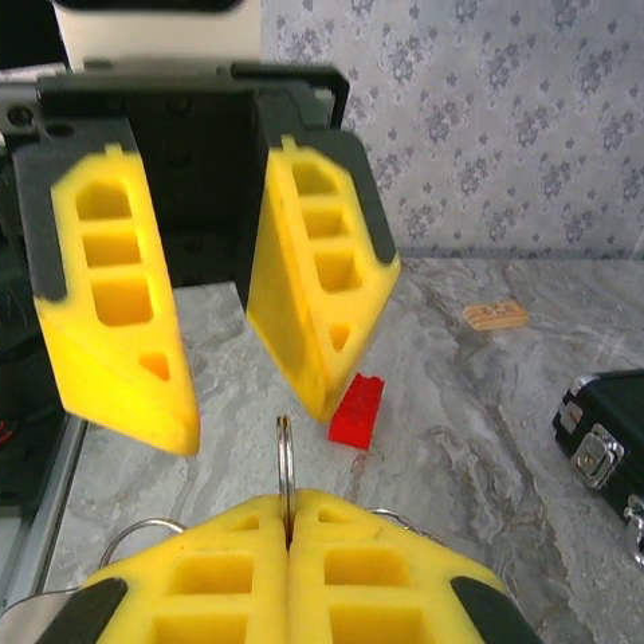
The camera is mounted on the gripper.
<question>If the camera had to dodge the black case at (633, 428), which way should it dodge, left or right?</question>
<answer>Left</answer>
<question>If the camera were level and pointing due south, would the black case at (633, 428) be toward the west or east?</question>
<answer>West</answer>
